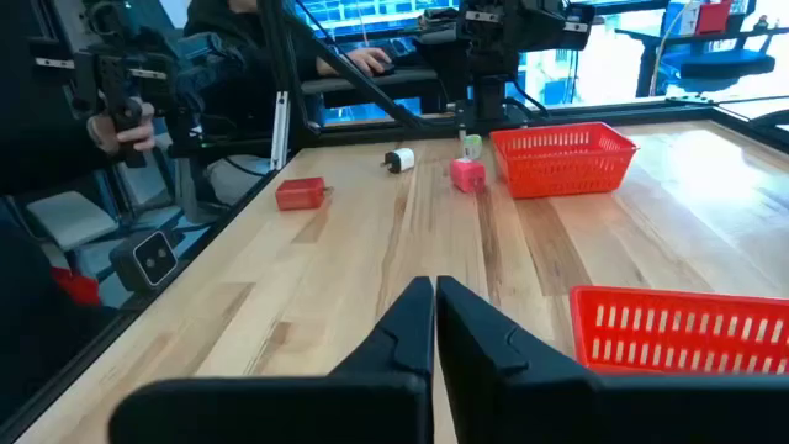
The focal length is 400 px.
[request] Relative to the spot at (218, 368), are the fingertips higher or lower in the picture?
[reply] higher
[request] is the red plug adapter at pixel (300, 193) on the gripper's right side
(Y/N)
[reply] N
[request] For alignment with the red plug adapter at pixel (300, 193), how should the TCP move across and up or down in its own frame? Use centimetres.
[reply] left by 14.5, down by 9.1
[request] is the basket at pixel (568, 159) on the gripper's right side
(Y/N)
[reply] Y
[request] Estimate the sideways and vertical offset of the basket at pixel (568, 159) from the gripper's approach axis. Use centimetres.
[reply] right by 17.7, down by 3.7
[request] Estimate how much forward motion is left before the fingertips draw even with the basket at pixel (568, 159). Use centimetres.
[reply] 35.3
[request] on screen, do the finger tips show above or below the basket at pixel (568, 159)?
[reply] below
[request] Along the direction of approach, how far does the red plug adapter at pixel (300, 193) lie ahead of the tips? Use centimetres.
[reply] 40.2
